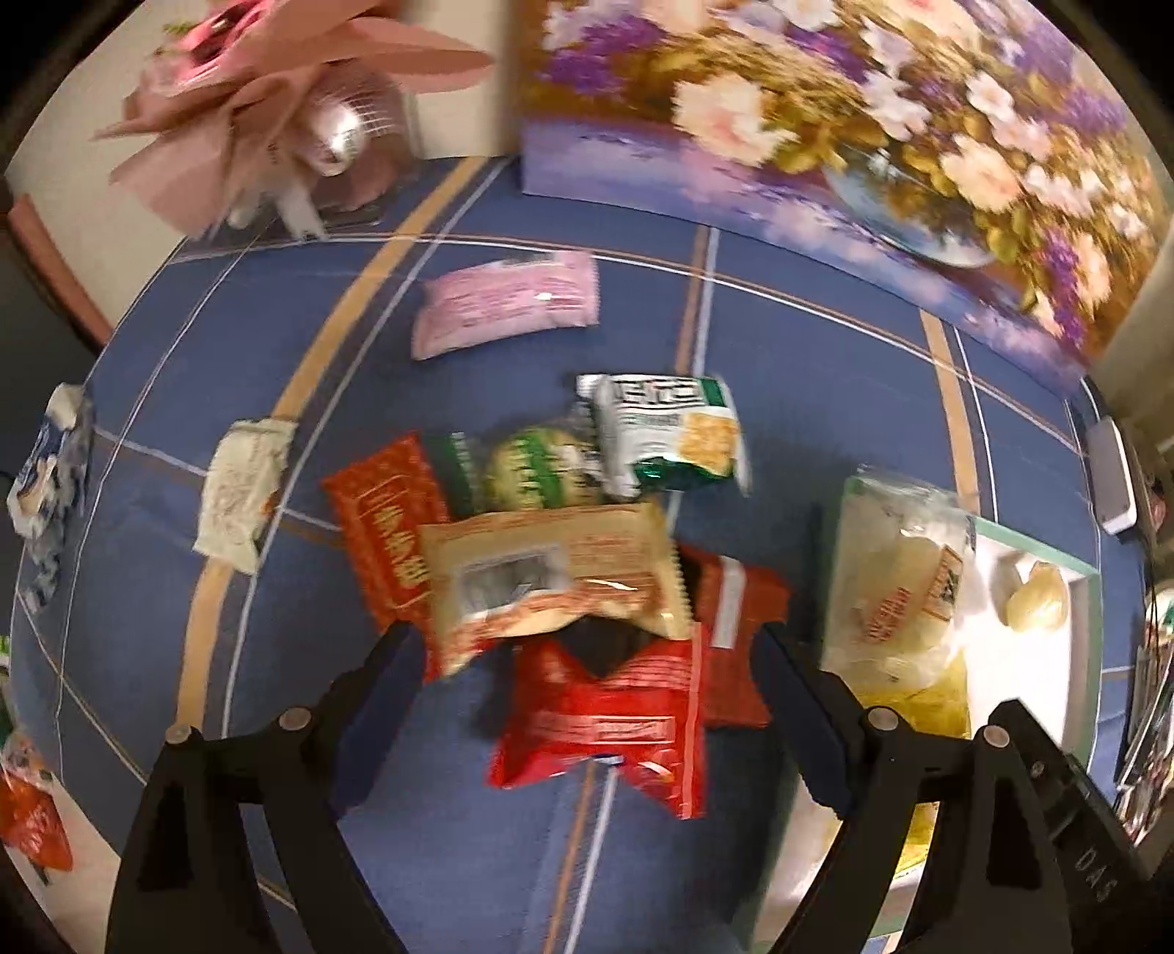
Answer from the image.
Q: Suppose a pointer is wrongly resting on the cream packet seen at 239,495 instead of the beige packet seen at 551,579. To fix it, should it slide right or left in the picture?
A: right
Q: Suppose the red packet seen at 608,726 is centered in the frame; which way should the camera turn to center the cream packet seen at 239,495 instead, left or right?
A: left
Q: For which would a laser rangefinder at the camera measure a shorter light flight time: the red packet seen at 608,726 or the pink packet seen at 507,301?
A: the red packet
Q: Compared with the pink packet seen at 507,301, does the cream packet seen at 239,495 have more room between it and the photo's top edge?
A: yes
